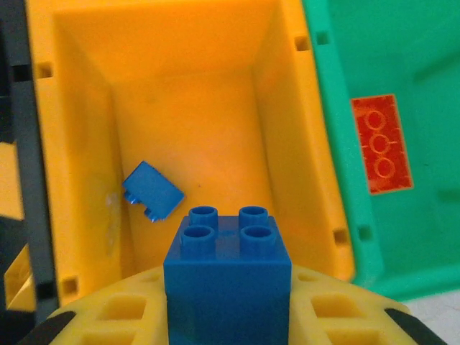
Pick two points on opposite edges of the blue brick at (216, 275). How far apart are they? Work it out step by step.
Real size: about 3.0 cm
Edges: (164, 275), (291, 275)
Size in pixels = 291 - 164 = 127 px
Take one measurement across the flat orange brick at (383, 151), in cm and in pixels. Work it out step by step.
Real size: about 6.4 cm
Edges: (372, 96), (391, 190)
Size in pixels = sqrt((391 - 372)^2 + (190 - 96)^2) = 96 px
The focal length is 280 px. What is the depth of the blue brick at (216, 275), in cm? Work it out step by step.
Distance = focal length * real size / size in pixels = 280 * 3.0 / 127 = 6.6 cm
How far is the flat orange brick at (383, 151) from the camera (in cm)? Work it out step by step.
Distance = focal length * real size / size in pixels = 280 * 6.4 / 96 = 18.7 cm
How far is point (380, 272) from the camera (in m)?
0.121
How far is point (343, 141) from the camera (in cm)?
12.4
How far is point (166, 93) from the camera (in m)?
0.196
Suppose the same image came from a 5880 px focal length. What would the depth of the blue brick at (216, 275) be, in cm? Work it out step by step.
Distance = focal length * real size / size in pixels = 5880 * 3.0 / 127 = 138.9 cm
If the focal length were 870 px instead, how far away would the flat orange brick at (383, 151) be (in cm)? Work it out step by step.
Distance = focal length * real size / size in pixels = 870 * 6.4 / 96 = 58.0 cm
